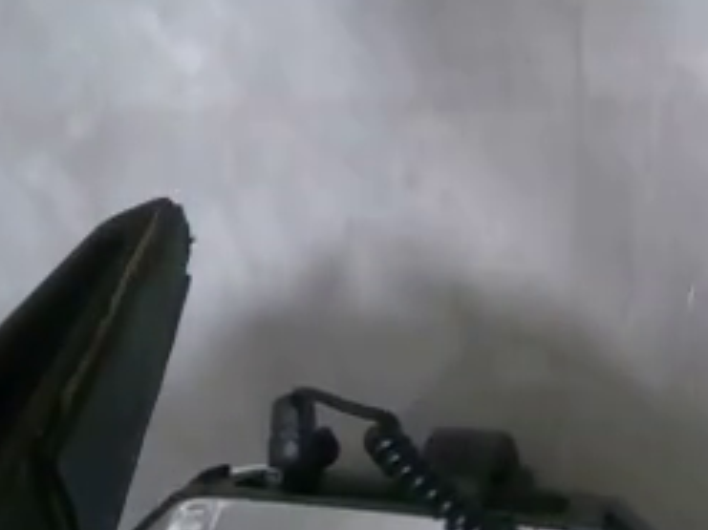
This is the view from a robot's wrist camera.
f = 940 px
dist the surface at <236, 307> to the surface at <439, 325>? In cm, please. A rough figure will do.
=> 18 centimetres
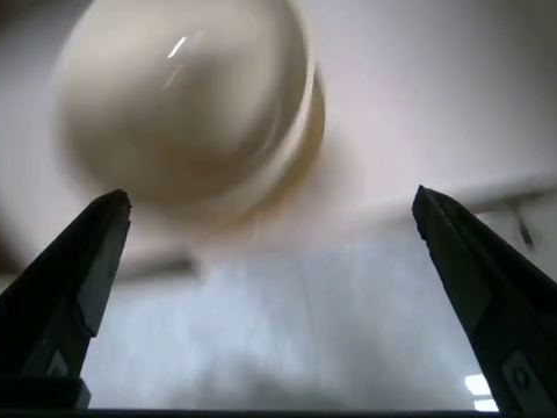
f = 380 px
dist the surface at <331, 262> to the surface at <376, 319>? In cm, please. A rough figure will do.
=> 11 centimetres
